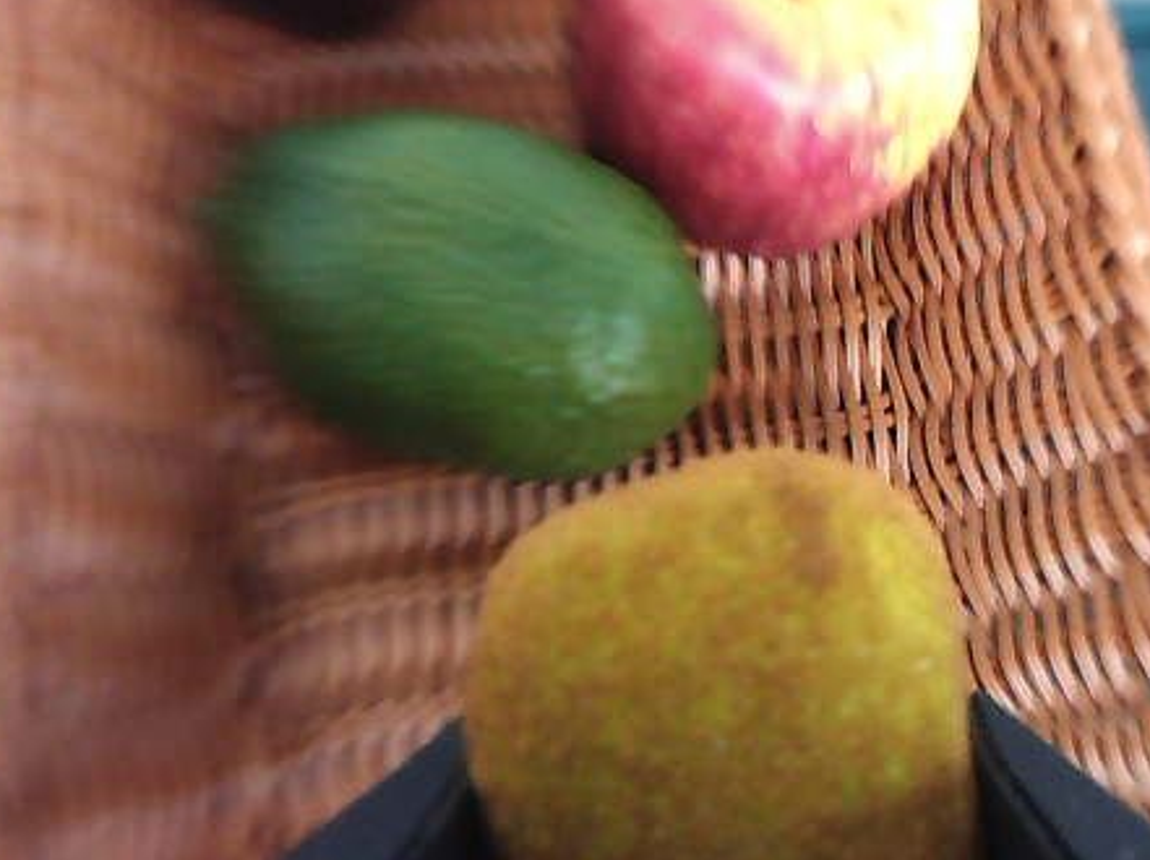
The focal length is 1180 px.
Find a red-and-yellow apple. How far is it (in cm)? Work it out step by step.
Position in the image: (781, 29)
Opposite edges: (577, 40), (979, 40)
Apparent size = 979 - 577 = 402 px
Real size: about 6.5 cm
Depth = focal length * real size / apparent size = 1180 * 6.5 / 402 = 19.1 cm
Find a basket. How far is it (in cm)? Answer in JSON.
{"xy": [1112, 478], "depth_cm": 20.1}
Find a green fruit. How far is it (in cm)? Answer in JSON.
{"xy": [465, 293], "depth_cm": 18.1}
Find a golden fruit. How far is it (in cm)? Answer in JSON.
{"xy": [718, 762], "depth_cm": 9.3}
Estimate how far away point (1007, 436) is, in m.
0.217
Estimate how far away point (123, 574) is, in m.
0.178
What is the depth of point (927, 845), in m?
0.095
